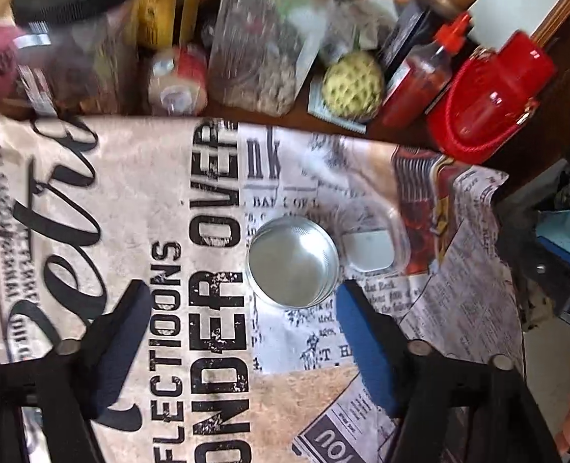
Point (162, 293) sits 8.2in from the camera.
The distance between the lens and point (299, 112) is 12.5in.
Looking at point (447, 345) and point (84, 358), the one further back is point (447, 345).
